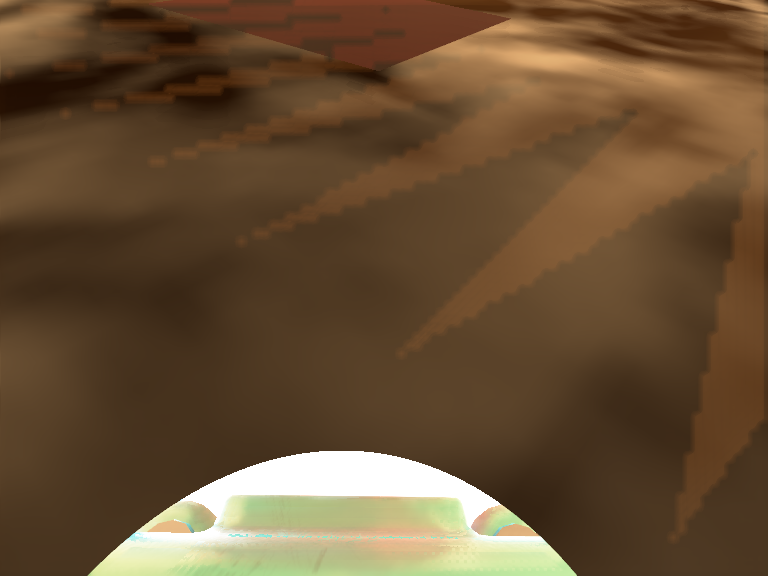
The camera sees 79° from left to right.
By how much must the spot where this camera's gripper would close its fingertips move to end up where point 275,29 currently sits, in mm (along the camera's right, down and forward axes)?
(-9, -28, -70)

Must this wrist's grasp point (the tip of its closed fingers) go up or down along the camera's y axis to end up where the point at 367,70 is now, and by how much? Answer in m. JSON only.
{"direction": "up", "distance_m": 0.018}

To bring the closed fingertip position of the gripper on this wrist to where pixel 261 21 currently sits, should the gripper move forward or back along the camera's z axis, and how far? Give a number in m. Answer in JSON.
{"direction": "back", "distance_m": 0.067}

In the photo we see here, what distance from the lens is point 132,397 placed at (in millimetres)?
20

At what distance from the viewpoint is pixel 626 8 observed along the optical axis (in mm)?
100

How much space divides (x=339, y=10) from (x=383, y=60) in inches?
1.07

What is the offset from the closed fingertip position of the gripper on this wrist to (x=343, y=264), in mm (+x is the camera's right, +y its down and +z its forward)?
(4, 7, -108)

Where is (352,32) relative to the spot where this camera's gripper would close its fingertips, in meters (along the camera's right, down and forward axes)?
(0.001, -0.029, -0.068)

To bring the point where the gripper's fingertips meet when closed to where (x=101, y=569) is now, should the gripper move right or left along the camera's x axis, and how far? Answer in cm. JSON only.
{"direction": "left", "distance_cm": 2.4}

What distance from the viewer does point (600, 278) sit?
2.9 cm

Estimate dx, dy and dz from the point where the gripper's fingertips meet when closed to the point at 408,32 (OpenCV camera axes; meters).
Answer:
(0.010, -0.030, -0.066)

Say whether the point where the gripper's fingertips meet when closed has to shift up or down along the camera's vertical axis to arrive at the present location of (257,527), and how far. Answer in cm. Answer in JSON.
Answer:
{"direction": "down", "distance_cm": 3.8}

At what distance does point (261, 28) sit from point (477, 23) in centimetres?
3.7

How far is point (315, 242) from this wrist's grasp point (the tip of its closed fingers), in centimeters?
10.7

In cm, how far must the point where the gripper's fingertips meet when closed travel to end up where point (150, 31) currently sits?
8.3

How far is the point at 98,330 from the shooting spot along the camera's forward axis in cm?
2.3

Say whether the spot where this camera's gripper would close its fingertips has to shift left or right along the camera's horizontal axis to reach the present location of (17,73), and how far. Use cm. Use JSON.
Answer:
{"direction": "left", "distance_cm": 3.1}

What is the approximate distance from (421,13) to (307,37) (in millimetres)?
28

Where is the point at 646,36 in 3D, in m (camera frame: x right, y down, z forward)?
(0.046, -0.044, 0.081)

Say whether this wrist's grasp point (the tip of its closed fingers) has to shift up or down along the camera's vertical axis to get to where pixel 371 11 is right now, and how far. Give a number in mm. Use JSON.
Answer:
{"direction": "up", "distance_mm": 39}
